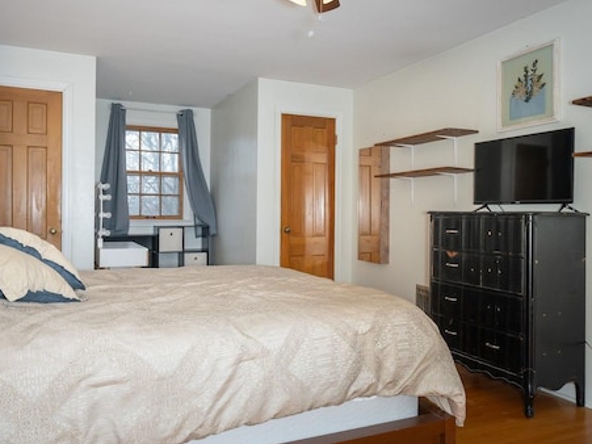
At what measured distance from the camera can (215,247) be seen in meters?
6.16

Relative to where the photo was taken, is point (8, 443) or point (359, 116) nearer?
point (8, 443)

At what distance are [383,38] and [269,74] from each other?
54.1 inches

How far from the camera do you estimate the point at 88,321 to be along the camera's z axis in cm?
157

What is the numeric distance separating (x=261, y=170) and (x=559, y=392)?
3.17 m

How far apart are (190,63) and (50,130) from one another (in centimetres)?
139

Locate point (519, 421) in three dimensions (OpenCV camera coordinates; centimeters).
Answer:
(126, 112, 275)

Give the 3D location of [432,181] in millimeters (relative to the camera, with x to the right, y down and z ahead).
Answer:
(1199, -354, 4240)

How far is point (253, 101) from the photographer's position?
501 cm

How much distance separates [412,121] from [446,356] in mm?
2936

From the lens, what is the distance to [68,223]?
165 inches

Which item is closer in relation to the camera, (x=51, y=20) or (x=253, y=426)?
(x=253, y=426)

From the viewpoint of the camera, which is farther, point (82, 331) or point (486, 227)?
point (486, 227)

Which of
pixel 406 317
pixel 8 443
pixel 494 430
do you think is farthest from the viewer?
pixel 494 430

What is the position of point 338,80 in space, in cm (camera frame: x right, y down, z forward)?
(44, -148, 500)

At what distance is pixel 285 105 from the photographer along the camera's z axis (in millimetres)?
5015

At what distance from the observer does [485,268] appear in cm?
310

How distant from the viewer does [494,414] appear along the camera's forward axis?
9.27 ft

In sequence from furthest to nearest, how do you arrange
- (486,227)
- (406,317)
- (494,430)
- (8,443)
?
(486,227) > (494,430) > (406,317) > (8,443)

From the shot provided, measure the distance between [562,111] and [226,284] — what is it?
2.44 meters

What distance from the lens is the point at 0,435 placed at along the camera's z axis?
1.26m

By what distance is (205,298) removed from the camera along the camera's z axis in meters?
2.05

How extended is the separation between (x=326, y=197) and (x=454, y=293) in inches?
87.4
